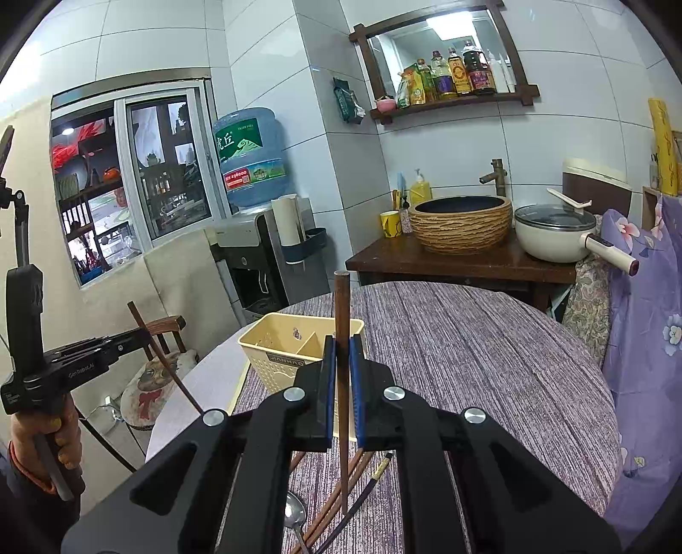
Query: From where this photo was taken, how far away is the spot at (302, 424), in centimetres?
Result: approximately 6.6 centimetres
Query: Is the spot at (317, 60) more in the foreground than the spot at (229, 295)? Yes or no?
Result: yes
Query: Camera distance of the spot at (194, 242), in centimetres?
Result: approximately 98.4 centimetres
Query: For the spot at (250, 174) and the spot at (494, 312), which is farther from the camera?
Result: the spot at (250, 174)
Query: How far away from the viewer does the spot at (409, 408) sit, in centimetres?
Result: approximately 6.7 centimetres
